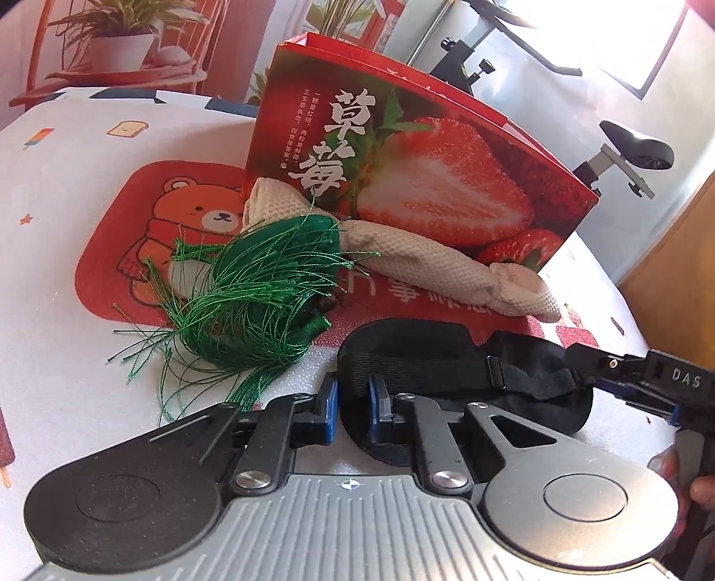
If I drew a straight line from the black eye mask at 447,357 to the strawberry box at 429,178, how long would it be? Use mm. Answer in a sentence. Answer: The distance of the black eye mask at 447,357 from the strawberry box at 429,178 is about 134 mm.
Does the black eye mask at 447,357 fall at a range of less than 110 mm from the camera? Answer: No.
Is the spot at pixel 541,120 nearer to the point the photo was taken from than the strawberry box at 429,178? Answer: No.
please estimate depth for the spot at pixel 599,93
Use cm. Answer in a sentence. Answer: In this image, the depth of the spot at pixel 599,93 is roughly 73.7 cm.
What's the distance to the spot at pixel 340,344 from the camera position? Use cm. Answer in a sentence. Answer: The distance from the camera to the spot at pixel 340,344 is 19.0 cm.
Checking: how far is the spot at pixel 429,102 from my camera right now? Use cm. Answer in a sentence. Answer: The spot at pixel 429,102 sits 19.4 cm from the camera.
